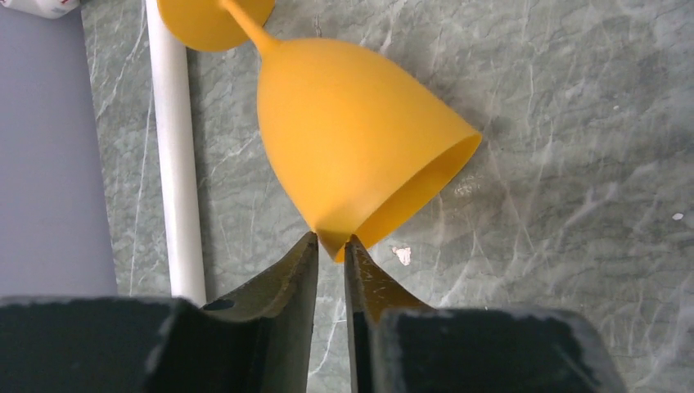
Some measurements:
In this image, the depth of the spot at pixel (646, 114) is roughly 15 cm.
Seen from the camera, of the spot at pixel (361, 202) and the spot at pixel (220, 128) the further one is the spot at pixel (220, 128).
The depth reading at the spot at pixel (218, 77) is 27 cm.
